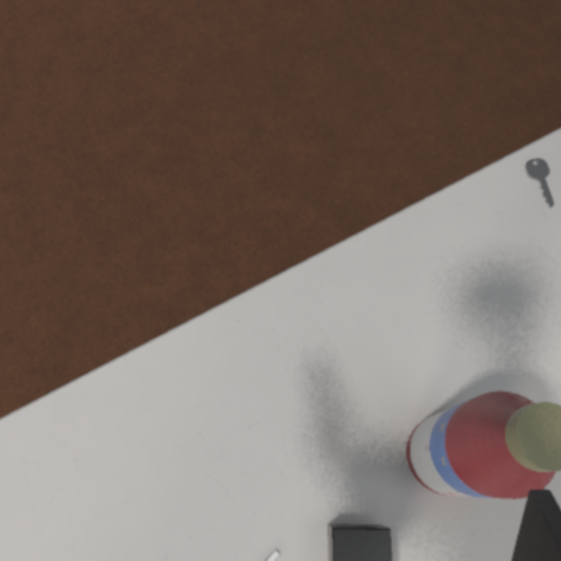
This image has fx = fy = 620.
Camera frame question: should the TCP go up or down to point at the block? It's down.
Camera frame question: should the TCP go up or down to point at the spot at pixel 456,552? It's down.
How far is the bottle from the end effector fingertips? Estimated at 9.2 in.
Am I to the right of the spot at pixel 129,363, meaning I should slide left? yep
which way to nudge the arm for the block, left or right I'd say right.
